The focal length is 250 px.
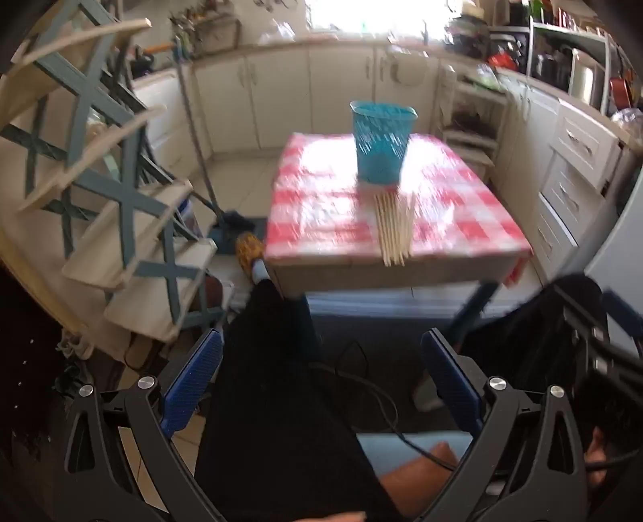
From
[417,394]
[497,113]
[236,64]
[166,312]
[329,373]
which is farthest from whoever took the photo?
[236,64]

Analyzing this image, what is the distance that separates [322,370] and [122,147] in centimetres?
70.0

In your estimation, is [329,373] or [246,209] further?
[246,209]

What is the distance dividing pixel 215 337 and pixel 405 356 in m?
0.714

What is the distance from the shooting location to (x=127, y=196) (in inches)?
10.06

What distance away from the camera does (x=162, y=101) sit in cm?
93.5

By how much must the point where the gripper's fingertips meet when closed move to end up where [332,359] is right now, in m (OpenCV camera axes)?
(0.036, 0.256, 0.563)

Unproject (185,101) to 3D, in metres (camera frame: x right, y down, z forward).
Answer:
(-0.374, -0.443, 0.506)

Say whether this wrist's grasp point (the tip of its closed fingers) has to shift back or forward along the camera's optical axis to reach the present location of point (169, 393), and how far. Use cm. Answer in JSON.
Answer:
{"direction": "back", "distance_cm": 7.1}

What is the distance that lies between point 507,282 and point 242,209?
1.210 metres

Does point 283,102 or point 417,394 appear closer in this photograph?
point 417,394

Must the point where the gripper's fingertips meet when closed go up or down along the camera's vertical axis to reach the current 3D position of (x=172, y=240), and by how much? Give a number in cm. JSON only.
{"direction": "up", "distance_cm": 7.2}

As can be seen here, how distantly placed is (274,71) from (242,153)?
62.7 centimetres

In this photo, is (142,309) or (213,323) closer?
(142,309)

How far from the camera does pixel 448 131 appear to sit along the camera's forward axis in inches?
42.37

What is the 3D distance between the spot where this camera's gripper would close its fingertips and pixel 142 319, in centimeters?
47.1

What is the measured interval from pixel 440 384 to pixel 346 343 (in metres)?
0.679

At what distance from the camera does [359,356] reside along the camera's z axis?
0.699m

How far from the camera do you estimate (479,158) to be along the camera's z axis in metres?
1.077

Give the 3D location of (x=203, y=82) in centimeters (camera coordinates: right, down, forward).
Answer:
(-74.7, -114.8, 114.8)

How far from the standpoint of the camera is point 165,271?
1.211ft

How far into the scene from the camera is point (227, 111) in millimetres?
1312

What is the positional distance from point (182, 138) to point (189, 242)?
3.604ft

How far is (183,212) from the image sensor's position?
31.20 inches

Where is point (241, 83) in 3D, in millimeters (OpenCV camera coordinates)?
(-481, -1086, 1172)

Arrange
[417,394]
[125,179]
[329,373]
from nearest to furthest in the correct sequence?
1. [125,179]
2. [417,394]
3. [329,373]

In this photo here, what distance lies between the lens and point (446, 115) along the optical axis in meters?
1.026
